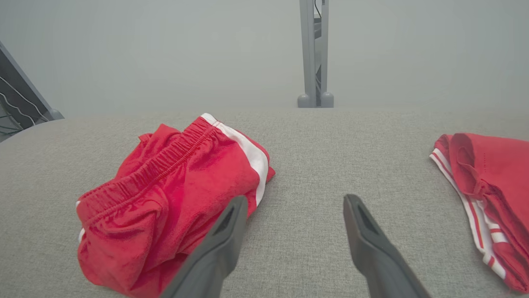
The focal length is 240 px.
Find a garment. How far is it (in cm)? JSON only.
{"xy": [149, 213], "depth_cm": 15.8}
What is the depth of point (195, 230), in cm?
18.4
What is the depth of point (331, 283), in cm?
19.5
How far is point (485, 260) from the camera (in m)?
0.191
